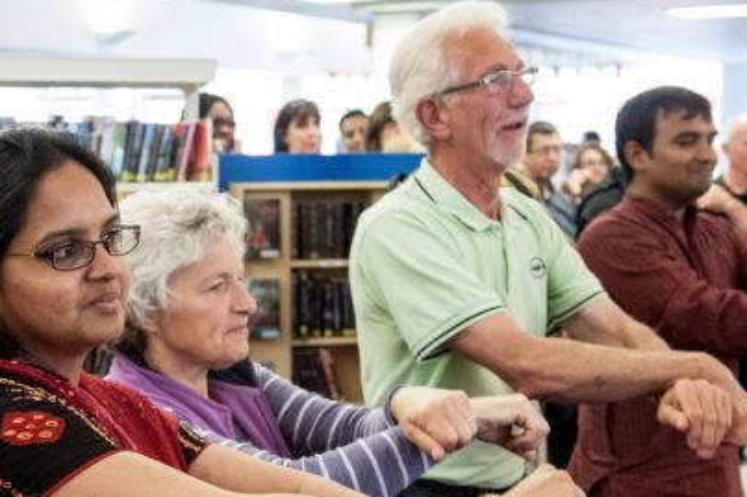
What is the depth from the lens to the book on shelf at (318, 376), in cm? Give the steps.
Edges: (317, 346), (318, 394)
Physical span across the line of sight ≈ 21.5 cm
Span in pixels = √((318 − 317)² + (394 − 346)²) = 48 px
Focal length ≈ 1410 px
Distance = focal length × physical span / span in pixels = 1410 × 21.5 / 48 = 631.6 cm
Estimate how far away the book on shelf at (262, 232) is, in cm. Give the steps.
Edges: (262, 196), (262, 259)
Physical span across the line of sight ≈ 28.2 cm
Span in pixels = 259 − 196 = 63 px
Distance = focal length × physical span / span in pixels = 1410 × 28.2 / 63 = 631.1 cm
